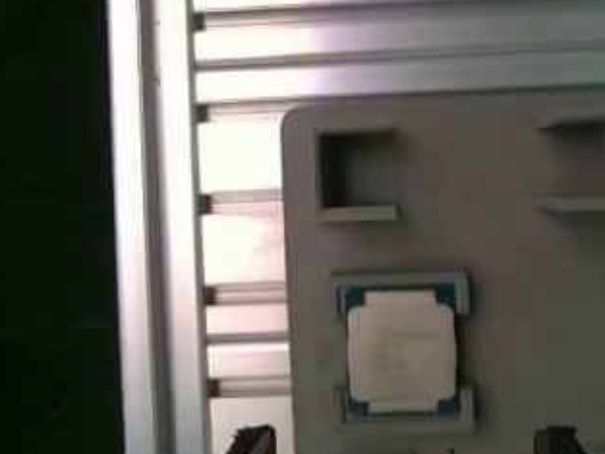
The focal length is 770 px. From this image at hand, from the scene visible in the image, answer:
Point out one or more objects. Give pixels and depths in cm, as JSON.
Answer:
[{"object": "fixture", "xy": [518, 199], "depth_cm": 31.7}, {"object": "cpu", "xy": [401, 352], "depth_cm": 31.2}]

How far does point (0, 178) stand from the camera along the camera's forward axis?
3.993 ft

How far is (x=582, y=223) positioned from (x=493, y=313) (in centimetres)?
5.3

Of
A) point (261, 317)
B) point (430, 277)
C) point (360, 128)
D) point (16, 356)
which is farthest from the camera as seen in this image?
point (16, 356)

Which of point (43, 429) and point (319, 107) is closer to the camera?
point (319, 107)

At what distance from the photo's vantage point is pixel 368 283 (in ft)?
1.03

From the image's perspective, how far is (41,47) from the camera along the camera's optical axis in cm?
119.3

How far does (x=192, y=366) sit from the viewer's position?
344 mm

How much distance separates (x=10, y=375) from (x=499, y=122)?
109.2 cm

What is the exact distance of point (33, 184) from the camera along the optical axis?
3.974 ft

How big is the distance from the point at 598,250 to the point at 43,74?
3.457ft

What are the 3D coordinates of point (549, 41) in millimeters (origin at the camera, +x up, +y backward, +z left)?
(80, -318, -107)

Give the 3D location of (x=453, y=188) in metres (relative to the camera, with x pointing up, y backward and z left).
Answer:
(0.017, -0.320, -0.064)

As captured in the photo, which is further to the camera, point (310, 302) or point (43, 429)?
point (43, 429)

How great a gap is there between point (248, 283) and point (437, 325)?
3.33 inches

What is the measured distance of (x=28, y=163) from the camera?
1.21 metres

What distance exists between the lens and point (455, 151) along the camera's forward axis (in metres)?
0.32

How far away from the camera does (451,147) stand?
320mm
